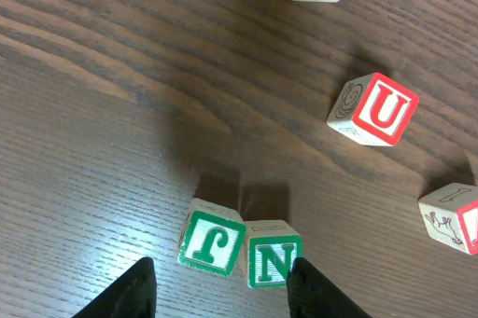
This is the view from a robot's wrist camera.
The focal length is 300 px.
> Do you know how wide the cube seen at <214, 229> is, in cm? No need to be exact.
roughly 3 centimeters
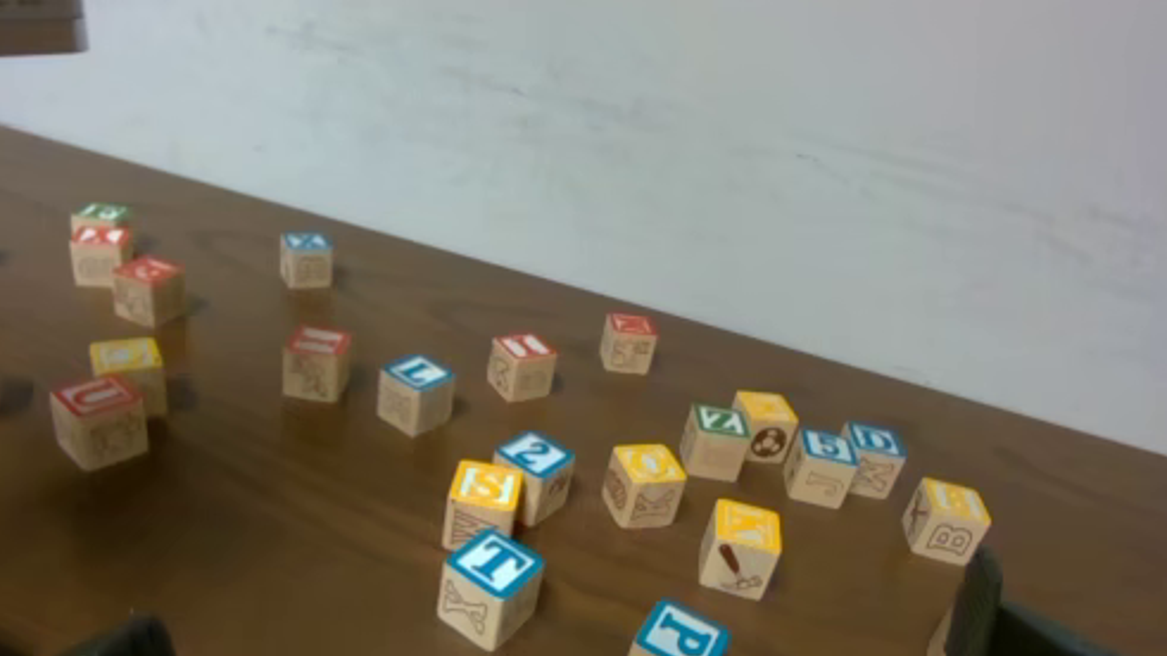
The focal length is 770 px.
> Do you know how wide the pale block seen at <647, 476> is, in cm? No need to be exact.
roughly 4 centimeters
